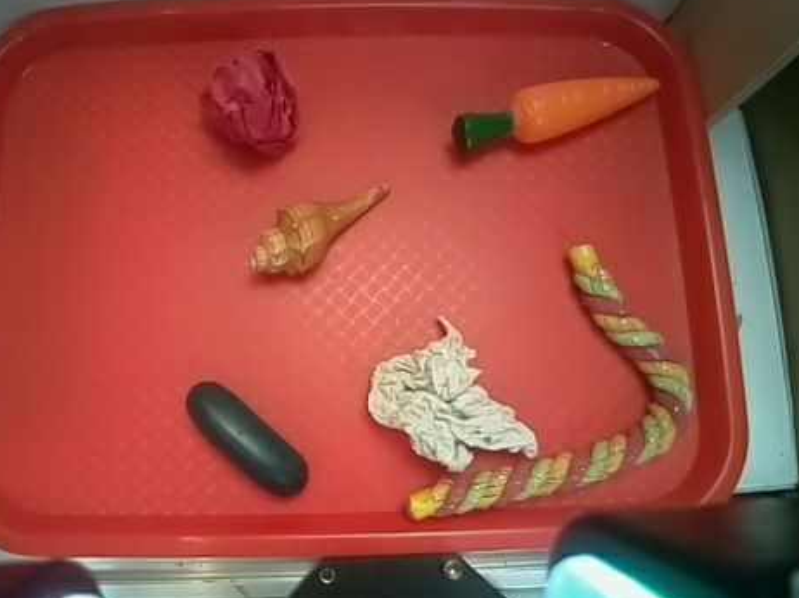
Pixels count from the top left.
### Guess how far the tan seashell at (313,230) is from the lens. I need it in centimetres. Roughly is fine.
About 28 centimeters

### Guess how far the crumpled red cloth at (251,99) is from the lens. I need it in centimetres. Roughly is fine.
About 27 centimeters

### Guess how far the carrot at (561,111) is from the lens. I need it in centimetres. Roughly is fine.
About 29 centimeters

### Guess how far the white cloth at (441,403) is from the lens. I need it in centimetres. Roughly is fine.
About 26 centimeters

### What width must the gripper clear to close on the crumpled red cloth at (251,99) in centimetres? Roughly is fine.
About 5 centimeters

